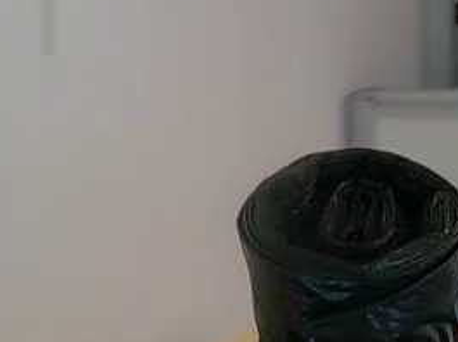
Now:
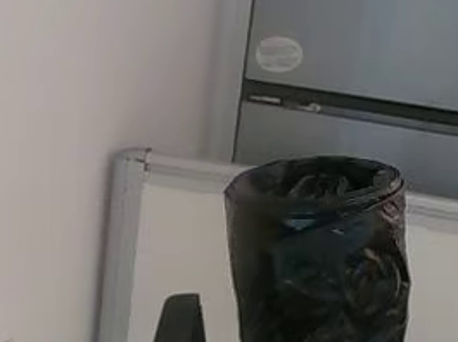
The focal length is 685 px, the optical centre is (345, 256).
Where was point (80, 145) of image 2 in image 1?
[323, 93]
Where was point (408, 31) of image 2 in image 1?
out of view
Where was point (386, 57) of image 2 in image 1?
out of view
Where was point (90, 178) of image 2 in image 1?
[335, 119]
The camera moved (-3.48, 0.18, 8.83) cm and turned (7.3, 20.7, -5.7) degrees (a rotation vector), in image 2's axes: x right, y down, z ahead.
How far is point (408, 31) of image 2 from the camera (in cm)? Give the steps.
In image 1: out of view, so can't triangulate
Depth by eye ≈ 87.3 cm
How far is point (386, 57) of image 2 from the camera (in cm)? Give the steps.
In image 1: out of view, so can't triangulate
Depth by eye ≈ 88.1 cm
